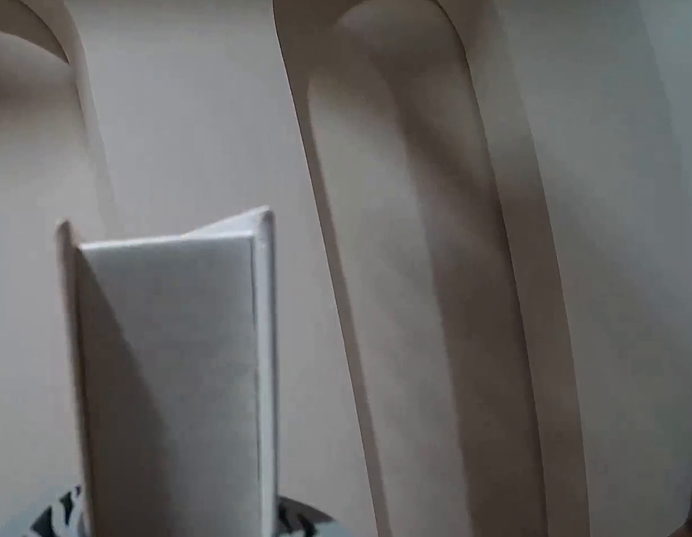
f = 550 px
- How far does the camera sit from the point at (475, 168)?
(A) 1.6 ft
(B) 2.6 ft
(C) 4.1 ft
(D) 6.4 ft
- D
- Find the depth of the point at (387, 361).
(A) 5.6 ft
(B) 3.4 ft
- A
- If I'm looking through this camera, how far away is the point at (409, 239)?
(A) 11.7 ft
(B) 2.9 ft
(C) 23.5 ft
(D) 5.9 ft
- D
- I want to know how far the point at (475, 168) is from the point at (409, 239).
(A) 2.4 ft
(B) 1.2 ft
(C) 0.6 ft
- B
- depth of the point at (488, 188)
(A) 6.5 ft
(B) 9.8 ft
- A
